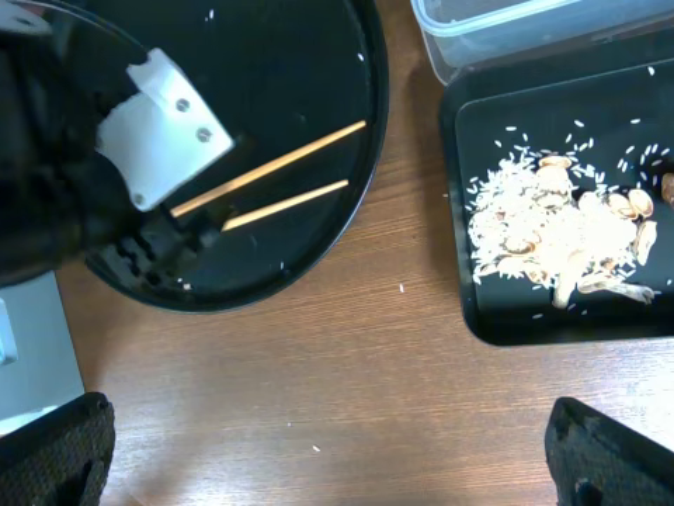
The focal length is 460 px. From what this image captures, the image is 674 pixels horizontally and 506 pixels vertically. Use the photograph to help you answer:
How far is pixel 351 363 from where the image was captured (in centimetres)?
38.7

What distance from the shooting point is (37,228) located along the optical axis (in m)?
0.209

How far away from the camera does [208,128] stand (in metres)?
0.243

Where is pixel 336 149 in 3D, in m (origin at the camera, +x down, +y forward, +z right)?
(-0.084, 0.373, -0.001)

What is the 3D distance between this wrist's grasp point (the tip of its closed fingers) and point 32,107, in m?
0.175

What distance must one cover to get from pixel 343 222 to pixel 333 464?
0.697 feet

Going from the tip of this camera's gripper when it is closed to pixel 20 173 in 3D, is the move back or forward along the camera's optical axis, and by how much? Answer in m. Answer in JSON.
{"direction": "forward", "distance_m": 0.097}

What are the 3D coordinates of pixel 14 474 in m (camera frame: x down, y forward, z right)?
(0.033, 0.066, -0.048)

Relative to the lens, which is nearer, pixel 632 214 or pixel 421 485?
pixel 632 214

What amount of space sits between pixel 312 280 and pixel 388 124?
0.143m

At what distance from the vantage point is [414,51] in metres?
0.354

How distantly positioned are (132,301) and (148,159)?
0.794ft

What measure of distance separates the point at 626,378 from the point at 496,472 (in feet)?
0.396

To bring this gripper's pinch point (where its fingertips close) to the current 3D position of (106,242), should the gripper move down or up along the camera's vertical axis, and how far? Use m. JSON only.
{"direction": "up", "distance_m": 0.041}

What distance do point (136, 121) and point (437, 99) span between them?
0.220m

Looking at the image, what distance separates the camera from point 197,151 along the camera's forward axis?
0.246 meters

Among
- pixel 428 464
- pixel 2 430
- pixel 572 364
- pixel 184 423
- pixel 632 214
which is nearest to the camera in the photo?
pixel 632 214

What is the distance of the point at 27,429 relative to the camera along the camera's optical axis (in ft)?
0.240

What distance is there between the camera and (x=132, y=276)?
11.30 inches

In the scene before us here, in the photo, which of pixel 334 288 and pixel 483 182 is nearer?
pixel 483 182

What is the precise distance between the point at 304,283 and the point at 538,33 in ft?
0.817

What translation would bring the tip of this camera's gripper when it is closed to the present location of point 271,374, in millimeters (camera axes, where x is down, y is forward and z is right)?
(75, 315, -57)

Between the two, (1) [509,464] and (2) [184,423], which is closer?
(1) [509,464]

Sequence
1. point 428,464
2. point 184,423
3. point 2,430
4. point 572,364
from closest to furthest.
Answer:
point 572,364 → point 428,464 → point 184,423 → point 2,430

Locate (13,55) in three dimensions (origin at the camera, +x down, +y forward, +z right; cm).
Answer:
(-7.4, 16.7, -12.2)

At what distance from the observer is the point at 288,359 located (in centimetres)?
40.3

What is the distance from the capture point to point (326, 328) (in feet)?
1.281
